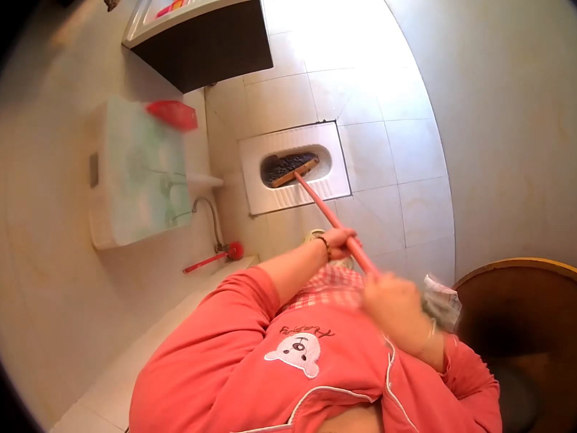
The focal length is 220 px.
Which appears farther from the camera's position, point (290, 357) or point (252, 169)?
point (252, 169)

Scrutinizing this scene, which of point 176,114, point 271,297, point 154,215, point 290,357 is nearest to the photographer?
point 290,357

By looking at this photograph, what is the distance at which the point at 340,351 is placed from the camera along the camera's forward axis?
186 millimetres

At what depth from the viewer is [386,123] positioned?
47.76 inches

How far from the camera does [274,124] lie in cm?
128.3

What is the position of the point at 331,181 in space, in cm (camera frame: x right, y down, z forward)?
(25.1, -20.5, 128.3)

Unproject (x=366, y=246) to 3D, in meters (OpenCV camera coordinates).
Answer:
(0.481, 0.188, 1.308)

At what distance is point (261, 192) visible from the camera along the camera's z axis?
133.8cm

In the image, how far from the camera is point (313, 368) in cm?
16.2

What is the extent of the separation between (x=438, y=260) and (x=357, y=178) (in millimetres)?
810

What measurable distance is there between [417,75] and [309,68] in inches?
30.30

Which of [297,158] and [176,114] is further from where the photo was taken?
[297,158]

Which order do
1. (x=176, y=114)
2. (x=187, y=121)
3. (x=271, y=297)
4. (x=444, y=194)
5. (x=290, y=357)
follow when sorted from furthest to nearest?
(x=444, y=194) > (x=187, y=121) > (x=176, y=114) > (x=271, y=297) > (x=290, y=357)

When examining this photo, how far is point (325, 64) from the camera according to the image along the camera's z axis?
47.03 inches

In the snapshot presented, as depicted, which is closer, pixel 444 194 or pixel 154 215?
pixel 154 215

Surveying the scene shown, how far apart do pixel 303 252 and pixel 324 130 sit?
103.1 cm

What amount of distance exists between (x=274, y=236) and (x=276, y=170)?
395mm

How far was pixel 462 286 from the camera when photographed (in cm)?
94.7

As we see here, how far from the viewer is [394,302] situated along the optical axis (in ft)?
0.89

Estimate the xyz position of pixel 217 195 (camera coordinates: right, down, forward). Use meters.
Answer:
(-0.447, -0.131, 1.350)

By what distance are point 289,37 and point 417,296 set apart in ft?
5.40

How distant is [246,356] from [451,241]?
157.4 centimetres

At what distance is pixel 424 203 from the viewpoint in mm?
1232
